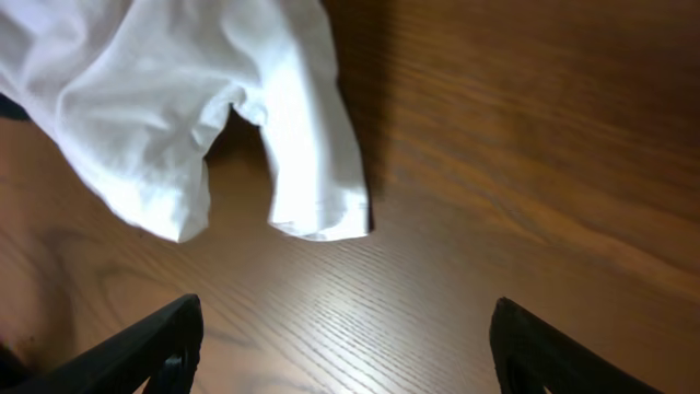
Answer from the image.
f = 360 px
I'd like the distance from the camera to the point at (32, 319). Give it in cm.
42.2 cm
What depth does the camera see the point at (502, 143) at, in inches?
9.9 in
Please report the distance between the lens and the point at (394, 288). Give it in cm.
27.4 cm
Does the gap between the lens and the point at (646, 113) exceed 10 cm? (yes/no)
yes
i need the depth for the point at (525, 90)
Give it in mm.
247 mm
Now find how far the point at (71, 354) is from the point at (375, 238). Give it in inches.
15.0 in
